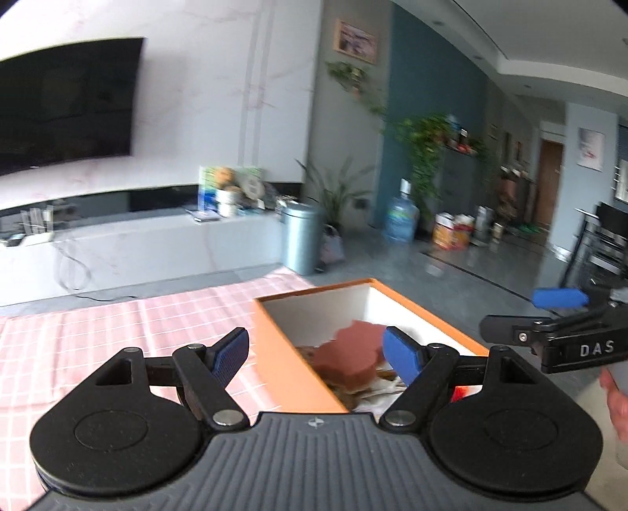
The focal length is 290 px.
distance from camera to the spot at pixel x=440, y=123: 2.4 m
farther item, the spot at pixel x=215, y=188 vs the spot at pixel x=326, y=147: the spot at pixel x=326, y=147
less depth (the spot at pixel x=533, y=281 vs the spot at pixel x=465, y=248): the spot at pixel x=533, y=281
